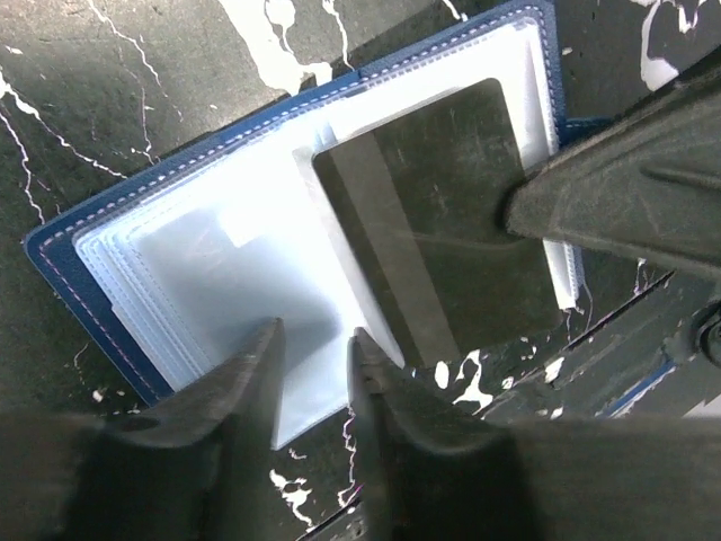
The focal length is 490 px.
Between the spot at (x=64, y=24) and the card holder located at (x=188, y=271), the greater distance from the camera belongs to the card holder located at (x=188, y=271).
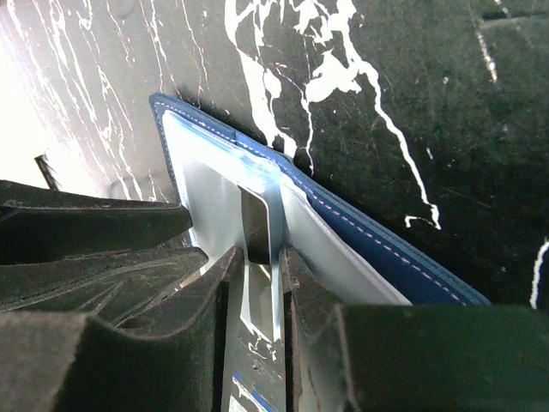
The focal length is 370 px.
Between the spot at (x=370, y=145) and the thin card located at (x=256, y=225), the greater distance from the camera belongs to the thin card located at (x=256, y=225).
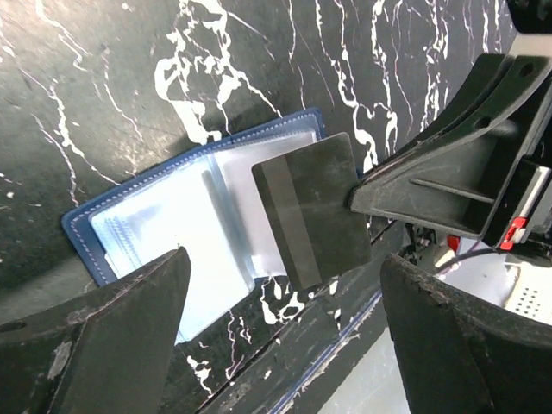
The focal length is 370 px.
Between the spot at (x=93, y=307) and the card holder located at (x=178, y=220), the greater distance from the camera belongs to the card holder located at (x=178, y=220).
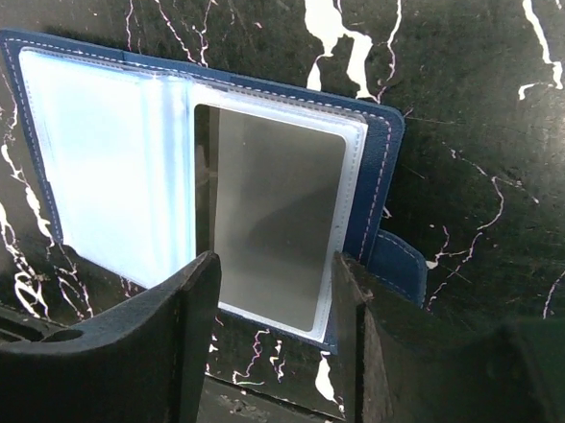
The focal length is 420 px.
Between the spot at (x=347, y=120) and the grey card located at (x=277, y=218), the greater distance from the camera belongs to the grey card located at (x=277, y=218).
